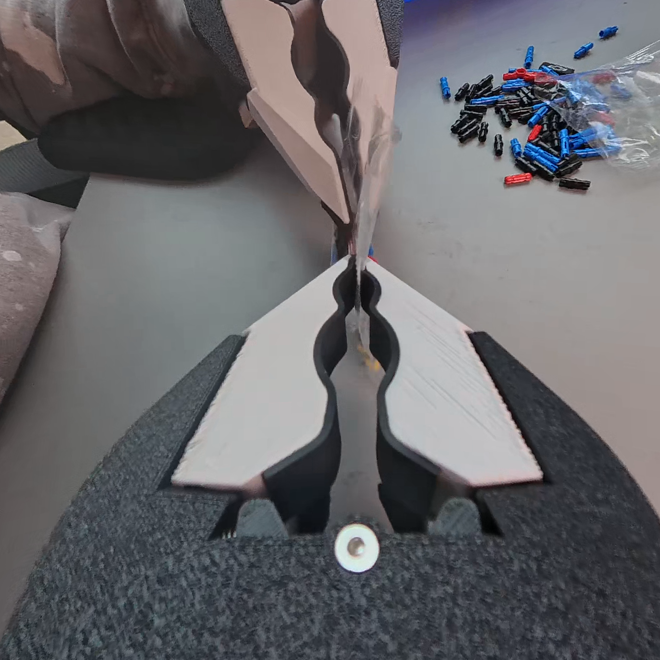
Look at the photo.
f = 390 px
I'm trying to tell which is farther from the camera, the point at (338,274) or the point at (596,543).
the point at (338,274)
Using depth, how far is the point at (338,274) from the point at (14,109)?
346 mm
Distance, the point at (177,464) to the point at (349,447)?
111 mm
Taking depth into account, what's the distance between the point at (596,543) and the point at (275,529)?
47 mm
Given the point at (349,447) and the point at (275,529), return the one closer to the camera.
the point at (275,529)
Between the point at (316,326) and the point at (177,464), which is at greater depth?
the point at (316,326)
What distance separates the point at (14,109) from the camera?
308 mm
